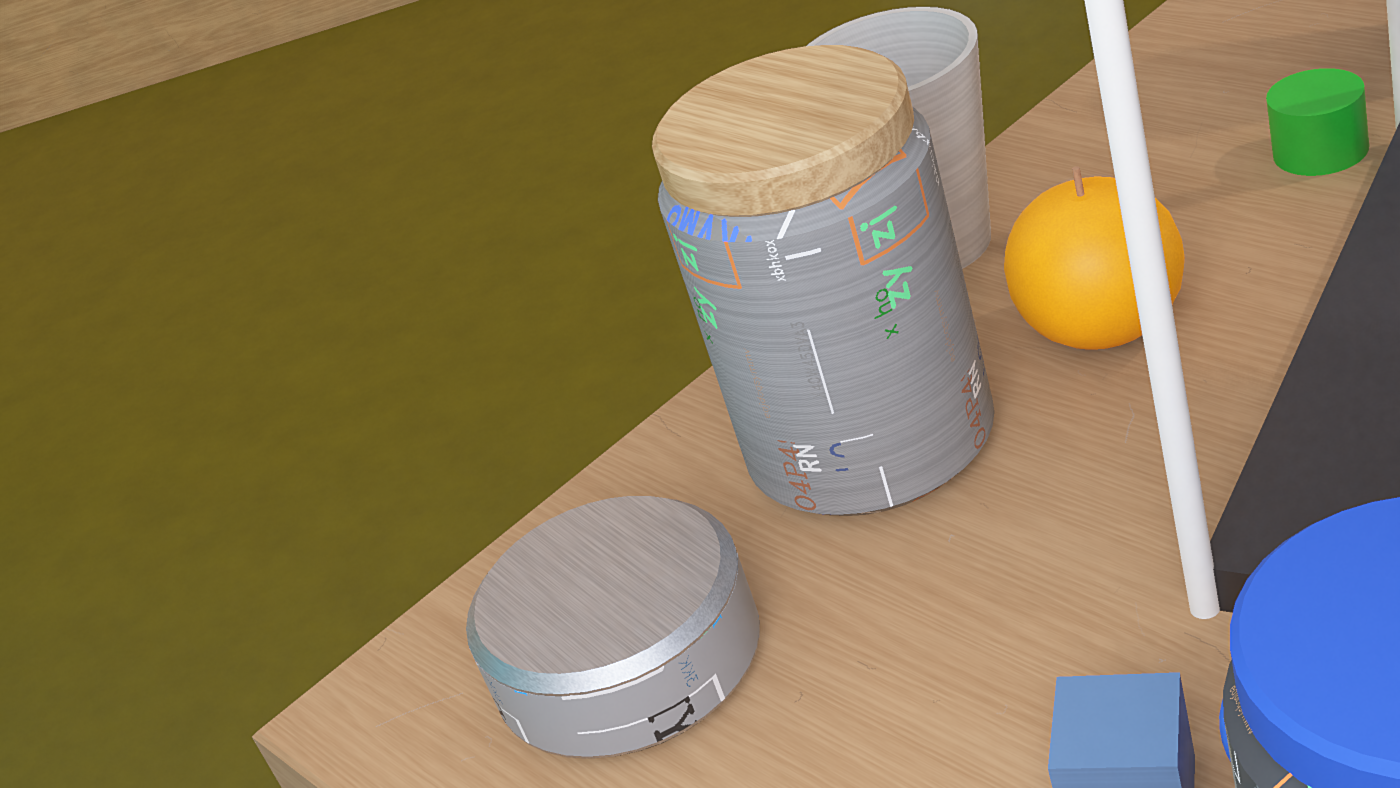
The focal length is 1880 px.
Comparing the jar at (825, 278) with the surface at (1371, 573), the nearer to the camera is the surface at (1371, 573).
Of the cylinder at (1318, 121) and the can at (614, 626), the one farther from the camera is the cylinder.
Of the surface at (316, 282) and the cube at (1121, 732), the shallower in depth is the cube at (1121, 732).
